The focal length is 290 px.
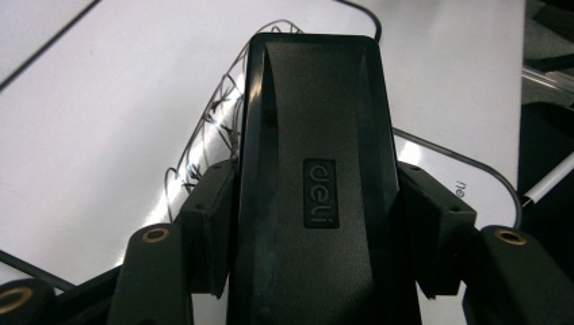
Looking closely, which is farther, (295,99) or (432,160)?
(432,160)

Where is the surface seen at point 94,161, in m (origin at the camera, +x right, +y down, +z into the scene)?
(-0.087, 0.000, 0.132)

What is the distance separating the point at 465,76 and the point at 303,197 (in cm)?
15.9

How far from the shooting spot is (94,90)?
14.8 cm

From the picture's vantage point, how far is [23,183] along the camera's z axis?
0.125 meters

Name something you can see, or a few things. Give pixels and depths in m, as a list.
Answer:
- scribble (210, 129): 0.144 m
- eraser (318, 168): 0.081 m

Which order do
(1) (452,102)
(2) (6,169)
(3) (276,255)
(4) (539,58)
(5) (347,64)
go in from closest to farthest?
(3) (276,255) < (5) (347,64) < (2) (6,169) < (1) (452,102) < (4) (539,58)

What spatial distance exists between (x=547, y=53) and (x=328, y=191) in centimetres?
139.8

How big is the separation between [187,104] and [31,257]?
3.53 inches

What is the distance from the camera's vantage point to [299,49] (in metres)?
0.096

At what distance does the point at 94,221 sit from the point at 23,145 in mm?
52

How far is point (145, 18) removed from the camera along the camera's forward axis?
0.561 feet

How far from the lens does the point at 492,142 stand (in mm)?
160

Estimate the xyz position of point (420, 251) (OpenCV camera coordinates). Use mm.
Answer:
(32, 22, 71)

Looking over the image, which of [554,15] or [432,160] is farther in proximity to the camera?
[554,15]

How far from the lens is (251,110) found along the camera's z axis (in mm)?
87

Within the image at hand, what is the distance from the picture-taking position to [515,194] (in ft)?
0.472

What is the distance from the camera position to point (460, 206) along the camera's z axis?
0.065 metres
